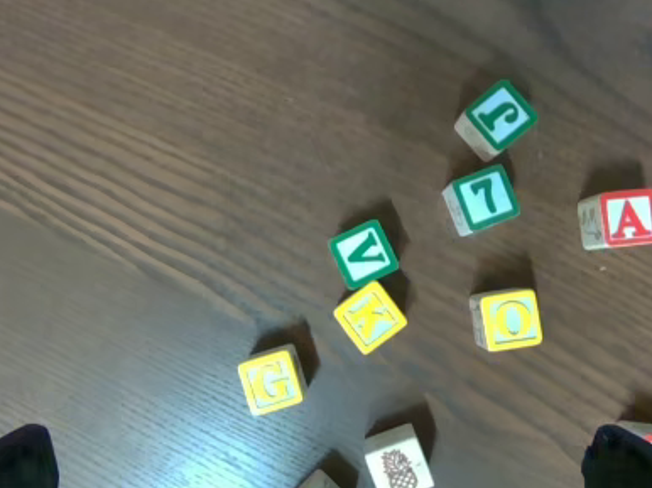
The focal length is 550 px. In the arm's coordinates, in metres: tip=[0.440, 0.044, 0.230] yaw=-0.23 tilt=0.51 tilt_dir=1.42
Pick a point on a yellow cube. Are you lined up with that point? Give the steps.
Yellow cube: pixel (369, 314)
Spot straight below the gripper: (328, 340)
Gap right in the image ≈ 0.022 m
Gap up in the image ≈ 0.016 m
Image right, in the arm's axes = (cos(yaw), sin(yaw)) = (cos(-0.23), sin(-0.23)) = (0.974, -0.228)
Image up, in the arm's axes = (-sin(yaw), cos(yaw)) = (0.228, 0.974)
Move = gap right × image right + gap up × image up = 0.022 × (0.974, -0.228) + 0.016 × (0.228, 0.974) = (0.025, 0.011) m
Target = tip + move = (0.440, 0.044) + (0.025, 0.011) = (0.465, 0.055) m
Length of the move = √(0.025² + 0.011²) = 0.027 m
Lined up (within 0.02 m)? 0.027 ≥ 0.02, so no
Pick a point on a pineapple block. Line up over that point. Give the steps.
Pineapple block: pixel (396, 458)
Spot straight below the gripper: (328, 340)
Gap right in the image ≈ 0.038 m
Gap up in the image ≈ -0.061 m
Image right, in the arm's axes = (cos(yaw), sin(yaw)) = (cos(-0.23), sin(-0.23)) = (0.974, -0.228)
Image up, in the arm's axes = (-sin(yaw), cos(yaw)) = (0.228, 0.974)
Move = gap right × image right + gap up × image up = 0.038 × (0.974, -0.228) + (-0.061) × (0.228, 0.974) = (0.023, -0.068) m
Target = tip + move = (0.440, 0.044) + (0.023, -0.068) = (0.463, -0.024) m
Length of the move = √(0.023² + (-0.068)²) = 0.072 m
Lined up before the move (within 0.02 m)? 0.072 ≥ 0.02, so no
